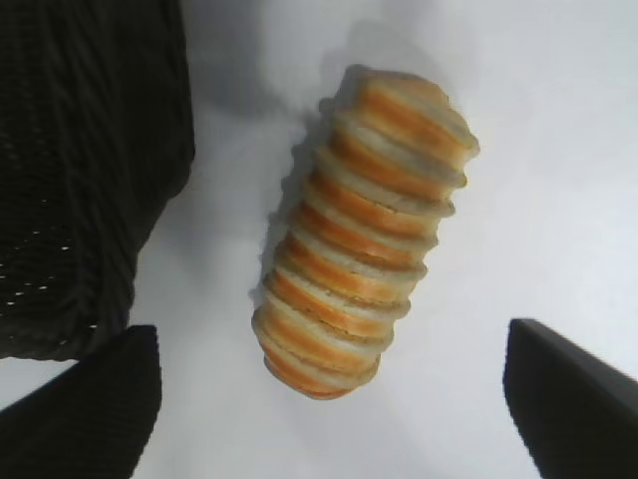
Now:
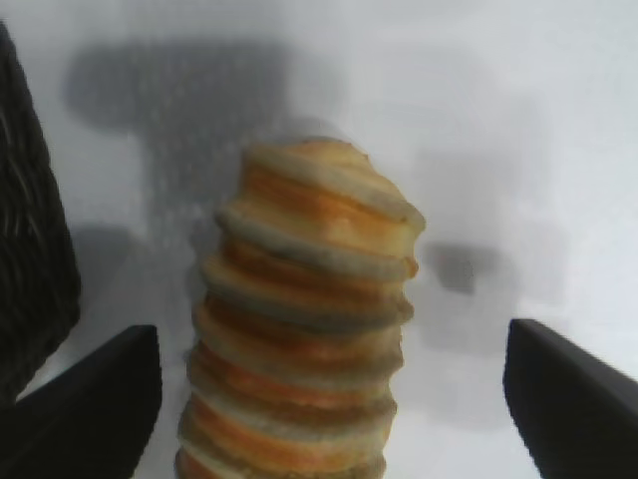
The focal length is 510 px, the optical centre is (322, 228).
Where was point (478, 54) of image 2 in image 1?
[530, 18]
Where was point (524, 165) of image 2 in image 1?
[543, 110]
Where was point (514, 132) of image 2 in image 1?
[542, 84]
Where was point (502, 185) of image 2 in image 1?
[524, 122]
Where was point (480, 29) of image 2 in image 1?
out of view
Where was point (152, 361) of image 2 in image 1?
on the gripper
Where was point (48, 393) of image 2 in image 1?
on the gripper
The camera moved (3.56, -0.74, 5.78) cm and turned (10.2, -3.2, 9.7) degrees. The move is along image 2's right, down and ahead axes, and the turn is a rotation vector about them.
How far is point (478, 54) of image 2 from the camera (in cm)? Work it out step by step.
In image 1: (530, 18)
Lens distortion: small
Corrected for the turn = (530, 18) rotated by (-10.2, 3.2, -9.7) degrees = (520, 82)
Shift in x = 520 − 478 = 42 px
Pixels from centre = 520 − 322 = 198 px
Depth = (focal length × move right − pixels from centre × move ahead) / shift = (510 × 3.56 − 198 × 5.78) / 42 = (1815.6 − 1144.44) / 42 = 671.16 / 42 = 16.0 cm
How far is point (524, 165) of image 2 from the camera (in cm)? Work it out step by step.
In image 1: (543, 110)
Lens distortion: small
Corrected for the turn = (543, 110) rotated by (-10.2, 3.2, -9.7) degrees = (555, 163)
Shift in x = 555 − 524 = 31 px
Pixels from centre = 555 − 322 = 233 px
Depth = (focal length × move right − pixels from centre × move ahead) / shift = (510 × 3.56 − 233 × 5.78) / 31 = (1815.6 − 1346.74) / 31 = 468.86 / 31 = 15.1 cm
